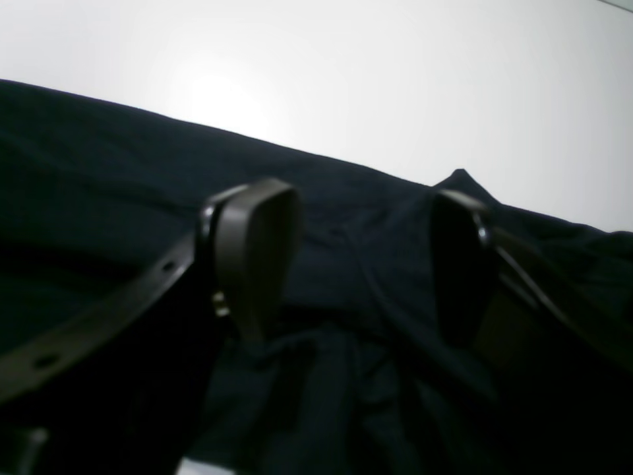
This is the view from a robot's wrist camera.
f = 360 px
further back: the T-shirt @ (x=61, y=165) or pixel (x=410, y=61): pixel (x=410, y=61)
closer to camera (pixel (x=484, y=31) vs pixel (x=142, y=154)): pixel (x=142, y=154)
3D dist pixel (x=213, y=64) to the T-shirt @ (x=61, y=165): 14.2 centimetres
pixel (x=213, y=64) z distance from camera: 31.6 centimetres
more distant: pixel (x=254, y=63) or pixel (x=584, y=204): pixel (x=254, y=63)
3D dist pixel (x=17, y=57) to pixel (x=142, y=154): 16.5 centimetres
distance pixel (x=484, y=31) to pixel (x=410, y=61): 9.5 centimetres
pixel (x=17, y=57) observed depth: 31.6 centimetres
